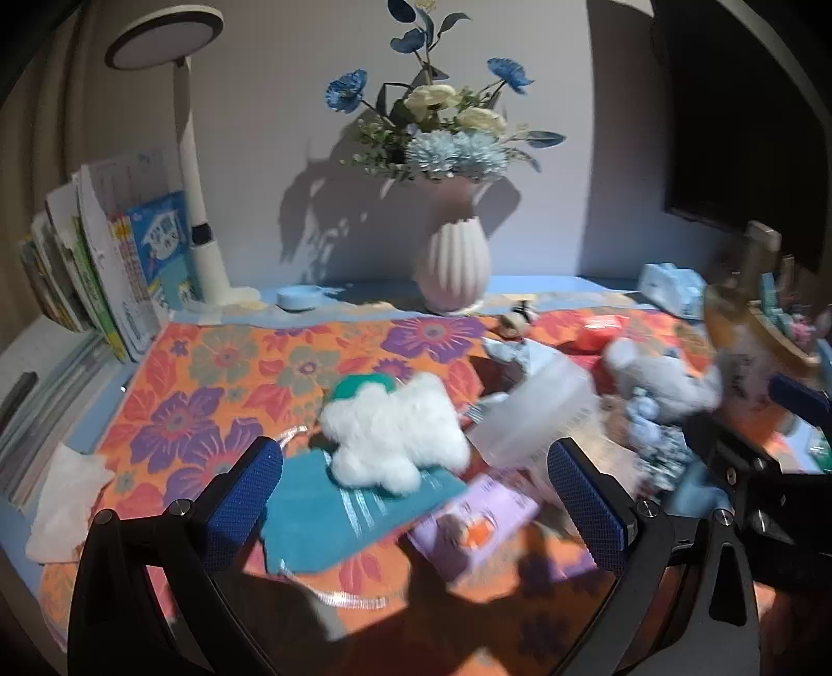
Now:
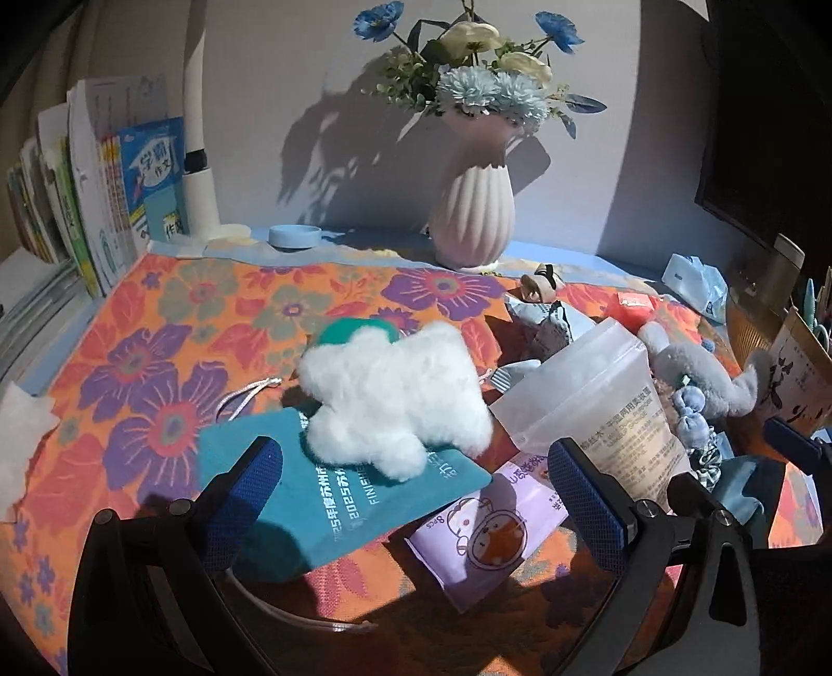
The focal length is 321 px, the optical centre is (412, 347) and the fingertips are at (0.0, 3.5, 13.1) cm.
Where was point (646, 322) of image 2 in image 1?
[613, 340]
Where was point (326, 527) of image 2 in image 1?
[350, 531]
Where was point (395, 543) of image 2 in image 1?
[403, 540]
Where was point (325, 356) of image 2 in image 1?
[339, 409]
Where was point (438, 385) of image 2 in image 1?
[423, 424]
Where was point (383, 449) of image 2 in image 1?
[387, 473]
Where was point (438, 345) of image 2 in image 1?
[422, 393]
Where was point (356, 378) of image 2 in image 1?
[364, 426]
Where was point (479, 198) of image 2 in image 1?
[455, 250]
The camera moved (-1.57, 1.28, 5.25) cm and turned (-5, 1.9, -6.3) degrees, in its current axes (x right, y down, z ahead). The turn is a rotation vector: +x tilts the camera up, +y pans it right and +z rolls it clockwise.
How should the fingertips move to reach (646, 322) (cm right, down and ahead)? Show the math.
In image 1: (613, 340)
Lens distortion: too large to triangulate
Estimated depth ≈ 23.9 cm
Right of the camera ≈ 21.7 cm
Down from the camera ≈ -2.3 cm
From the fingertips = (right, down, depth) - fingertips = (21.7, -2.3, 23.9) - (0.0, 3.5, 13.1) = (21.7, -5.8, 10.8) cm
If I closed now, would that point be between the fingertips? no
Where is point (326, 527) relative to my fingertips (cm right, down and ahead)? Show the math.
In image 1: (350, 531)
Lens distortion: too large to triangulate
Estimated depth ≈ 11.8 cm
Right of the camera ≈ -3.7 cm
Down from the camera ≈ 7.7 cm
From the fingertips = (right, down, depth) - fingertips = (-3.7, 7.7, 11.8) - (0.0, 3.5, 13.1) = (-3.7, 4.2, -1.3) cm
If I closed now, would that point be between the fingertips? no
